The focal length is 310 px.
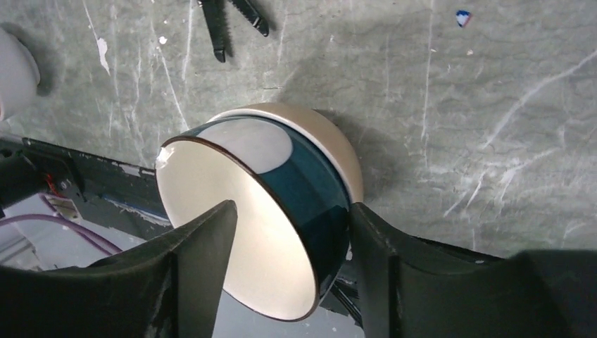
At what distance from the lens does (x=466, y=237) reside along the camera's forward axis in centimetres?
20.9

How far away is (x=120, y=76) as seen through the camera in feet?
0.941

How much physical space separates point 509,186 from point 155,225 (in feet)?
1.234

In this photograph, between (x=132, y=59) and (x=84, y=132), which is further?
(x=84, y=132)

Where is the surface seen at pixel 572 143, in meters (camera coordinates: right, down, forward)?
(0.139, -0.013, 0.157)

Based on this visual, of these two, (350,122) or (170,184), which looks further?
(350,122)

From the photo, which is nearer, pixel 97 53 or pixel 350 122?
pixel 350 122

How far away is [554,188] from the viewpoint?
0.559 feet

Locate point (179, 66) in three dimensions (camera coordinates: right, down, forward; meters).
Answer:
(-0.101, -0.082, 0.248)

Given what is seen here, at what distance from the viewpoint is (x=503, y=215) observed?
0.191 meters

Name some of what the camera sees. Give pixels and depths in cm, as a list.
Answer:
- tan bowl (338, 148): 16.7 cm
- teal bowl (317, 183): 13.5 cm

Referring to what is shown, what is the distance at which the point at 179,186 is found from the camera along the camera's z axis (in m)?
0.176

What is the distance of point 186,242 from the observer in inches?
3.51

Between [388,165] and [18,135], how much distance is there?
53.8 centimetres

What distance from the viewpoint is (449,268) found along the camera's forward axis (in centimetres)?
6.5

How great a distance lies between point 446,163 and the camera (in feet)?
0.626

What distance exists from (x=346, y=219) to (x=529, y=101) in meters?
0.114

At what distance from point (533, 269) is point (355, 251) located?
9.2cm
